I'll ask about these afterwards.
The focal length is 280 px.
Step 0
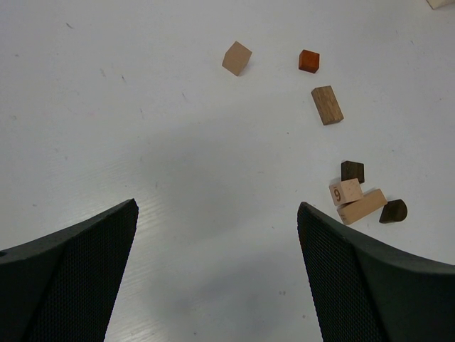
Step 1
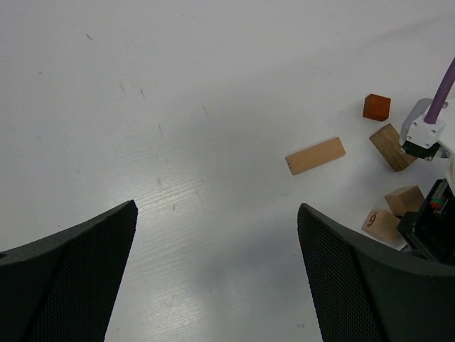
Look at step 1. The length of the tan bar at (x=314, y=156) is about 8cm.
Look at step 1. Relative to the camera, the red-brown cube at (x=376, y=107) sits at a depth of 37cm.
